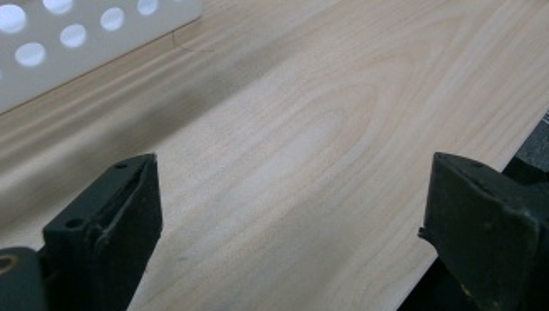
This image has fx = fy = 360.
The camera's distance to the spot at pixel (119, 169) comes out to 0.082 m.
From where the picture was taken, the spot at pixel (136, 89) is about 0.143 m away.
Depth comparison of the spot at pixel (467, 112) and the spot at pixel (302, 173): the farther is the spot at pixel (467, 112).
From where the picture was taken, the spot at pixel (290, 154) is about 0.140 m away.
The direct distance between the spot at pixel (302, 173) and the spot at pixel (136, 89) works out to 0.073 m.
